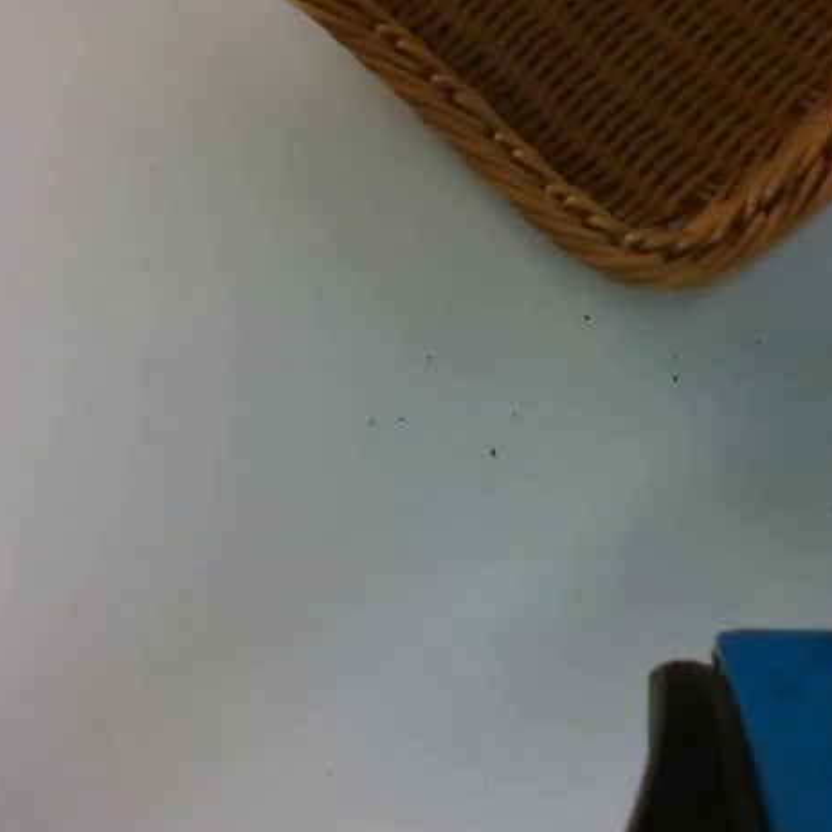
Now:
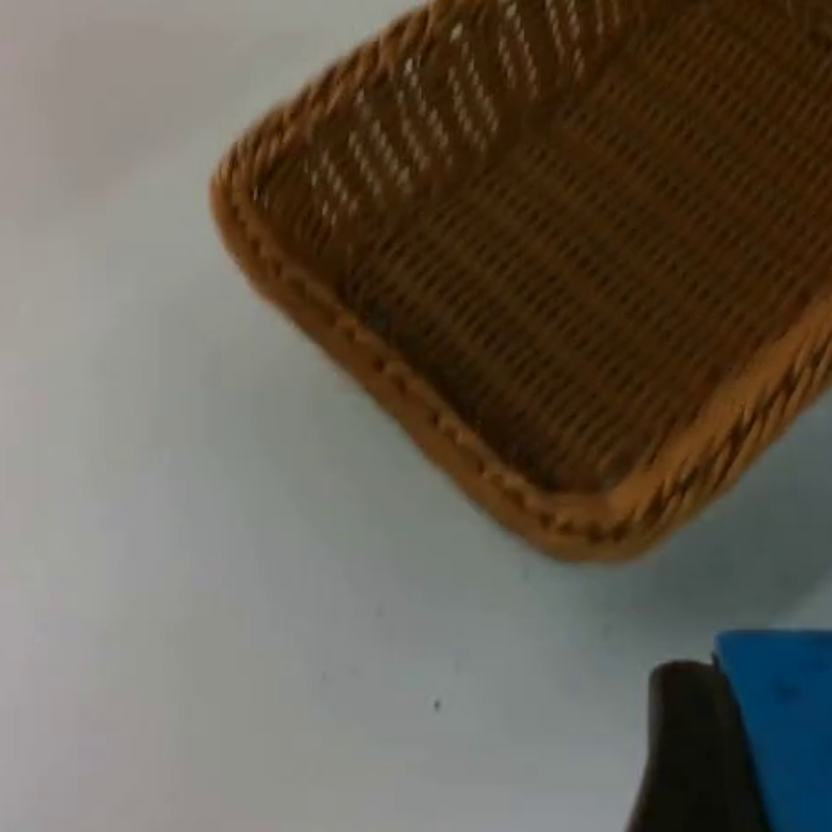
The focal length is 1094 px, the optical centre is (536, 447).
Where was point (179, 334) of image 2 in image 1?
[202, 70]
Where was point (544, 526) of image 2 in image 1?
[613, 244]
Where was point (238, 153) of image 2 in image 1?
out of view
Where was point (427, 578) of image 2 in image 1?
[479, 331]
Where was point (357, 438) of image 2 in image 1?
[400, 183]
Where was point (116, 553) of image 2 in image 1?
[145, 301]
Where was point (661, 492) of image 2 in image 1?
[744, 211]
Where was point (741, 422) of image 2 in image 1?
out of view
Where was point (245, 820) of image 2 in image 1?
[293, 570]
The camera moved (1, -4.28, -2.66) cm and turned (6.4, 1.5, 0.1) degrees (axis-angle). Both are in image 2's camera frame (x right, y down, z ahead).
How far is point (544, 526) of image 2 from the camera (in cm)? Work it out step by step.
Match in image 1: (613, 244)
Lens distortion: small
Corrected for the turn = (613, 244) rotated by (-6.4, -1.5, -0.1) degrees = (583, 368)
Disparity in y = 368 − 526 = -158 px
Pixels from centre = 368 − 447 = -79 px
Depth = (focal length × move down − pixels from centre × move ahead) ÷ disparity = (1094 × (-4.28) − (-79) × (-2.66)) ÷ (-158) = (-4682.32 − 210.14) ÷ (-158) = -4892.46 ÷ (-158) = 31.0 cm
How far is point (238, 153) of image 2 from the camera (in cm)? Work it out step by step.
Match in image 1: out of view, so can't triangulate
Depth ≈ 36.6 cm
